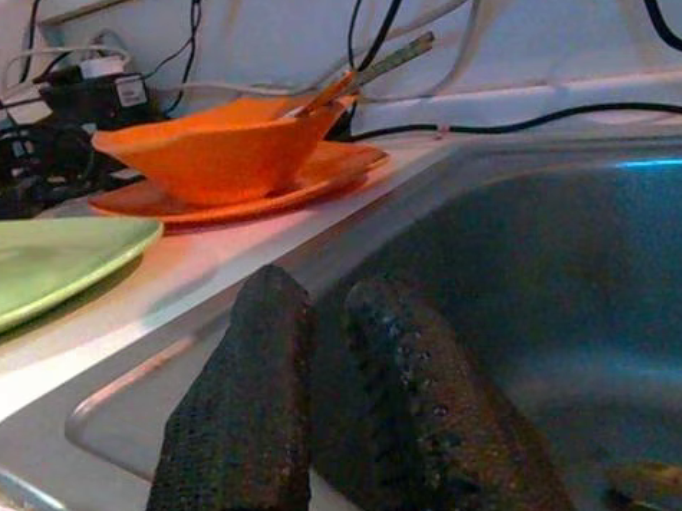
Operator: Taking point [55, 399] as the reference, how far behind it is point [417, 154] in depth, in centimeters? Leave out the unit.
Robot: 29.8
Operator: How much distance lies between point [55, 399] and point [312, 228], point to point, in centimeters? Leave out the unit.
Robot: 18.9
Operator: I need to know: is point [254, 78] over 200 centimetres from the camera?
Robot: No
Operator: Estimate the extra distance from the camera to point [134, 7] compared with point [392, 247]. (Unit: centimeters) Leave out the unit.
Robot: 38.9
